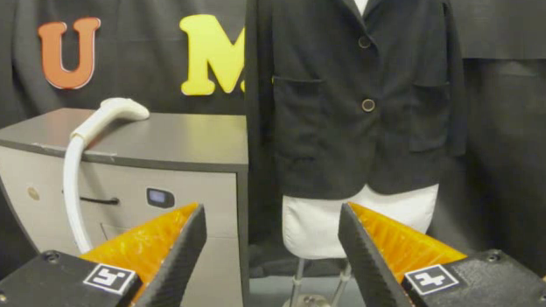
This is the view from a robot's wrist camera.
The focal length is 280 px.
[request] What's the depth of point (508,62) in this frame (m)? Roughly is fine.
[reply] 0.52 metres.
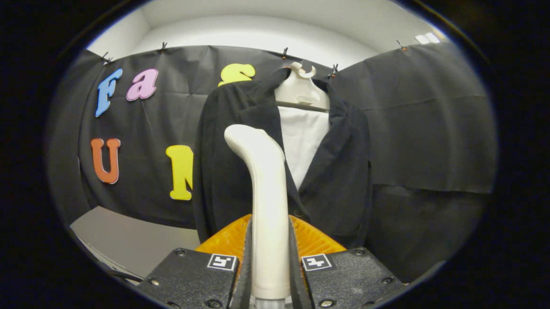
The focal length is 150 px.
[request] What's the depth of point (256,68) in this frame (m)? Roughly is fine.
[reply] 0.72 metres.
